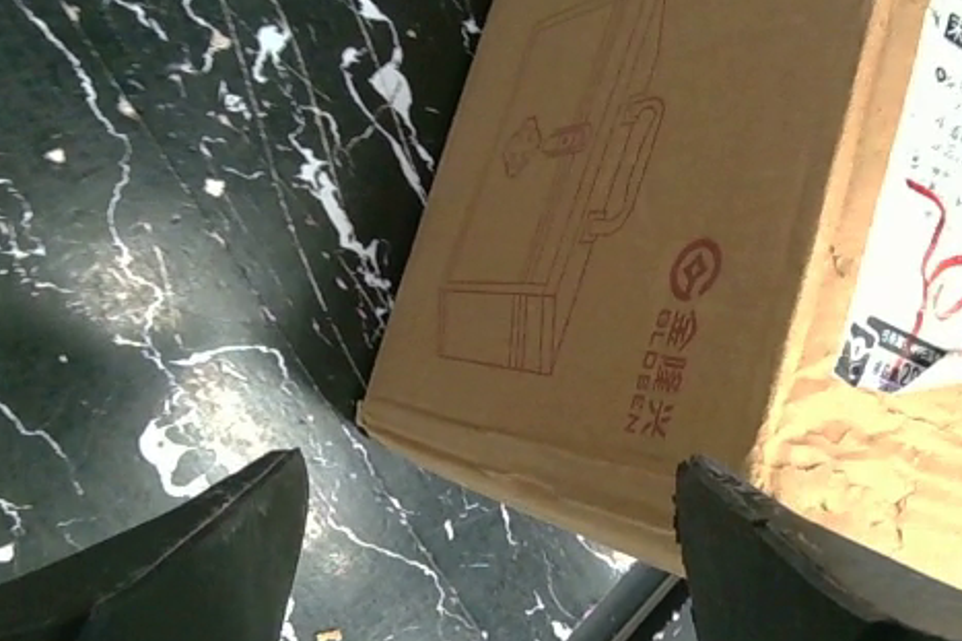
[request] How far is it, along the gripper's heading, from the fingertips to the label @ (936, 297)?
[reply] About 0.045 m
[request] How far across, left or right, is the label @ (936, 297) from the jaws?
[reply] 0.099 m to the right
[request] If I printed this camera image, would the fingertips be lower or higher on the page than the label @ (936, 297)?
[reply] Lower
